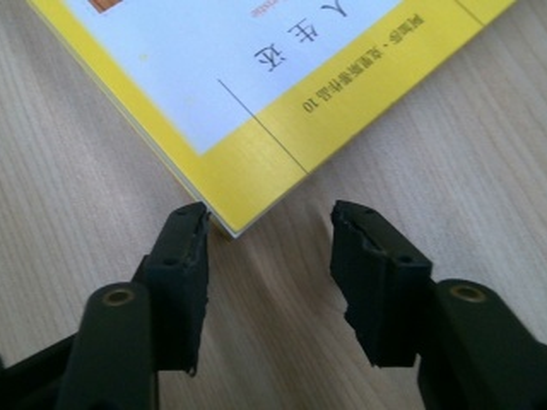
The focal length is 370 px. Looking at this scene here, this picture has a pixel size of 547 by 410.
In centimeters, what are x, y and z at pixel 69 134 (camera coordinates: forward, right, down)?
(11.0, -6.4, -2.2)

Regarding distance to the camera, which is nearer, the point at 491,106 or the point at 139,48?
the point at 139,48

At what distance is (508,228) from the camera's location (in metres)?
0.119

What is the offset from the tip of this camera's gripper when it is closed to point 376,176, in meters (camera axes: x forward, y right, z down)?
(0.005, 0.033, -0.015)

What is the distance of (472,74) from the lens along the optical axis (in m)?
0.125

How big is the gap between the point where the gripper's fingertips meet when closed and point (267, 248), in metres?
0.007

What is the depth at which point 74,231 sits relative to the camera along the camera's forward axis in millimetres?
107

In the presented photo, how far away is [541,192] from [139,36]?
5.00 inches

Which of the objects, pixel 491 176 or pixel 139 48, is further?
pixel 491 176

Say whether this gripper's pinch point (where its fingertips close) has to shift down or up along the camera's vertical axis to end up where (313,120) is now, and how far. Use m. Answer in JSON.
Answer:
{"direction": "up", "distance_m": 0.028}

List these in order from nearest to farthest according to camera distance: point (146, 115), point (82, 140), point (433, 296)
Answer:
point (433, 296) < point (146, 115) < point (82, 140)

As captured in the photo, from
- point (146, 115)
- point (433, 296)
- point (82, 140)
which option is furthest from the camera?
point (82, 140)

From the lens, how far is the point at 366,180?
0.385ft

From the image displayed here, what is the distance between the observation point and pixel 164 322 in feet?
0.223

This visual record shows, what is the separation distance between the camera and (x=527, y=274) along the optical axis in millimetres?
118

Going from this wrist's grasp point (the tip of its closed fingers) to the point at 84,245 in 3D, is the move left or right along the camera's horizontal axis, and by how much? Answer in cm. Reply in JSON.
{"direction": "left", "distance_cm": 5.5}

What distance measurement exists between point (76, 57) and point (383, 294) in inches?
4.26

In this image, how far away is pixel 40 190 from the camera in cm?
10.7

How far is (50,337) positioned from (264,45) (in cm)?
10.2

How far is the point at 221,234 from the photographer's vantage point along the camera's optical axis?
11.1 centimetres

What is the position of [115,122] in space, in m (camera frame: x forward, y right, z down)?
(0.112, -0.050, -0.026)

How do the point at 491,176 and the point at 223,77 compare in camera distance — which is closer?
the point at 223,77

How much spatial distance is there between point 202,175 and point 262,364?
58 mm

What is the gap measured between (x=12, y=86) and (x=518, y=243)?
16.5 cm

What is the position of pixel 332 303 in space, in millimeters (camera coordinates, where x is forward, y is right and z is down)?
(111, 17, 29)

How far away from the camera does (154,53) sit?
0.307ft

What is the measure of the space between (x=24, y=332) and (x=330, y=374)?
8.9 centimetres
